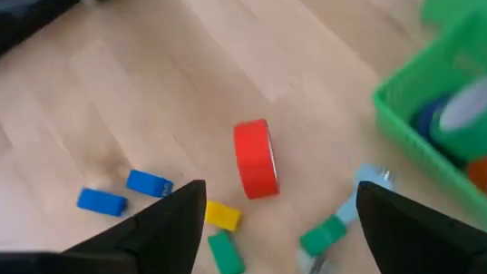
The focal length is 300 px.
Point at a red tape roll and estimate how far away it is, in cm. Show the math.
Location: (253, 148)
Edge pixels: (248, 121), (262, 196)
Size in pixels = sqrt((262 - 248)^2 + (196 - 121)^2) = 76 px
Actual size: about 5.7 cm
Depth = focal length * actual size / size in pixels = 300 * 5.7 / 76 = 22.5 cm
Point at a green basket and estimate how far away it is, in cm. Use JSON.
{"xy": [481, 46], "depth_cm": 23.2}
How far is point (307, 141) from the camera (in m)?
0.267
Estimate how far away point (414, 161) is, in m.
0.249
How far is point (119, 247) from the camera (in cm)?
6.0
